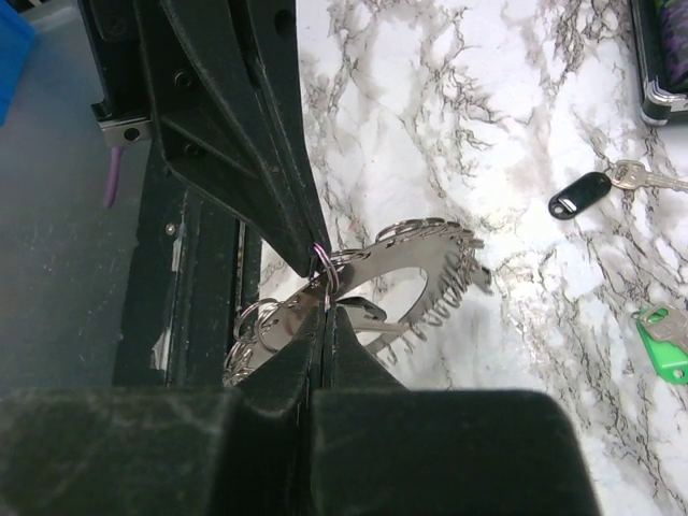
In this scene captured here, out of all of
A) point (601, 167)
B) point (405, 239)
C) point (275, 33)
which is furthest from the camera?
point (601, 167)

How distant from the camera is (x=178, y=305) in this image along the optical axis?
403 millimetres

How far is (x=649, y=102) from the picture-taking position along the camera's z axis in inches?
11.77

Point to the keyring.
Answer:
(430,251)

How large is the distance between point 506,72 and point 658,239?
0.636ft

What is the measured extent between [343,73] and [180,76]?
1.084 ft

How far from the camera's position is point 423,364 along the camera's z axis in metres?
0.314

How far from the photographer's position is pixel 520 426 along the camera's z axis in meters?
0.032

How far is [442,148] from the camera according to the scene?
0.375 m

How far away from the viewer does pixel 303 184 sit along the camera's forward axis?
0.465 feet

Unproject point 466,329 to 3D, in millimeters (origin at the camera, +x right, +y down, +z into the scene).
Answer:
(88, 51, 313)

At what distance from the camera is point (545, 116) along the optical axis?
1.159ft

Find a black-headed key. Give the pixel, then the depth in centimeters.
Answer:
[581, 194], 31.7 centimeters

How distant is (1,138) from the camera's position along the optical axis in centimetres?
61.6

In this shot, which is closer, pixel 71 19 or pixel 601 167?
pixel 601 167

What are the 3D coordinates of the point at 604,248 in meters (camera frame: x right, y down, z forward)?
(0.186, -0.008, 0.302)

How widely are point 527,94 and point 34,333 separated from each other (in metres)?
0.553

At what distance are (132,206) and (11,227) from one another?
20.0 centimetres

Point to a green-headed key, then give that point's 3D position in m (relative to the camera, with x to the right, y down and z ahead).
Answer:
[661, 346], at (0.203, 0.056, 0.268)

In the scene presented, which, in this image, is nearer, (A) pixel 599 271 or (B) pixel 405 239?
(B) pixel 405 239
